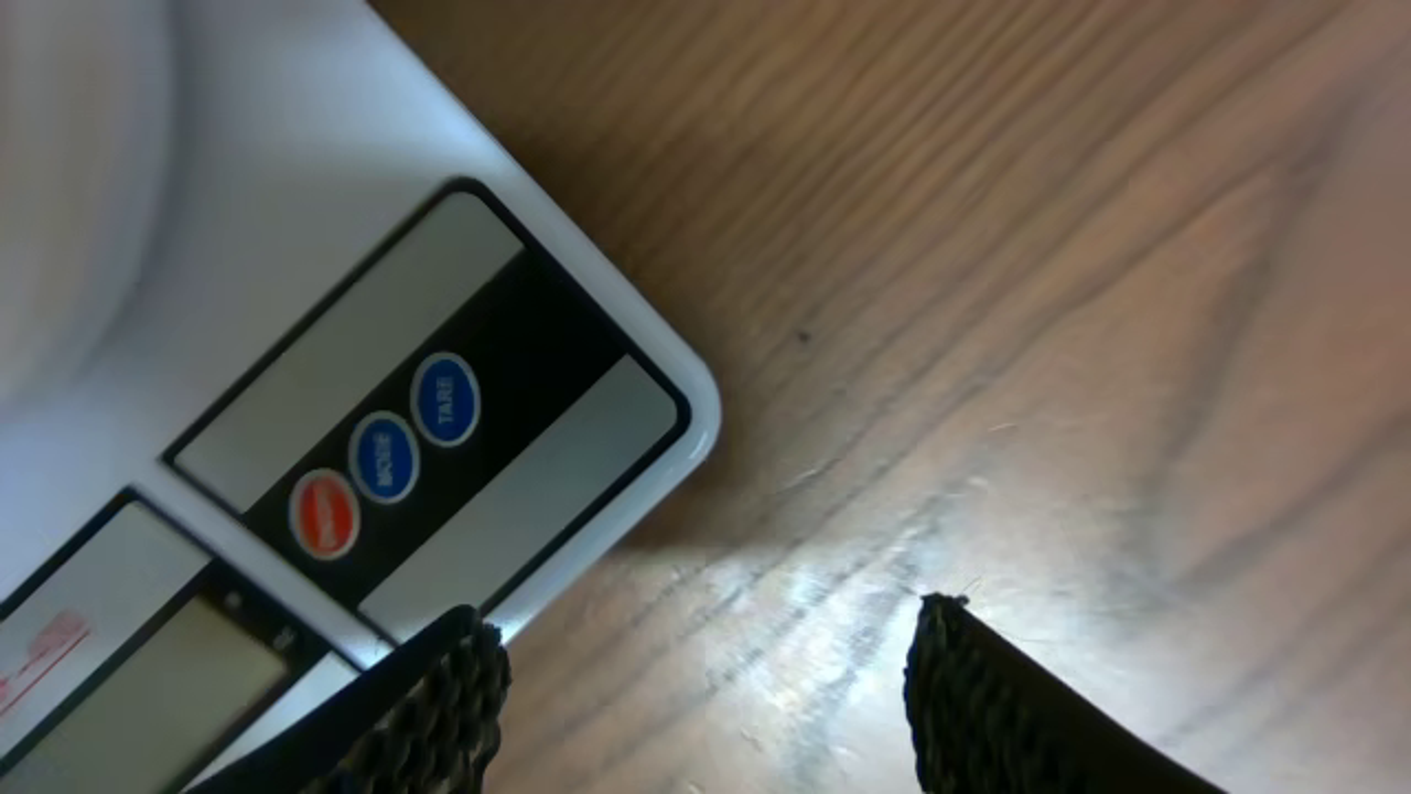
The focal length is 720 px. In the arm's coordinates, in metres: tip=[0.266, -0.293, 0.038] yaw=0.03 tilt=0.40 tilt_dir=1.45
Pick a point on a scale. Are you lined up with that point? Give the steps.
Scale: at (380, 409)
Going straight down, the gripper lands at: (690, 553)
Gap right in the image ≈ -0.051 m
Gap up in the image ≈ 0.031 m
Image right, in the arm's axes = (cos(yaw), sin(yaw)) = (cos(0.03), sin(0.03)) = (1.000, 0.030)
Image up, in the arm's axes = (-sin(yaw), cos(yaw)) = (-0.030, 1.000)
Move = gap right × image right + gap up × image up = -0.051 × (1.000, 0.030) + 0.031 × (-0.030, 1.000) = (-0.052, 0.029) m
New position = tip + move = (0.266, -0.293) + (-0.052, 0.029) = (0.214, -0.264) m
Length of the move = √((-0.052)² + 0.029²) = 0.060 m
Lined up (within 0.02 m)? 0.060 ≥ 0.02, so no
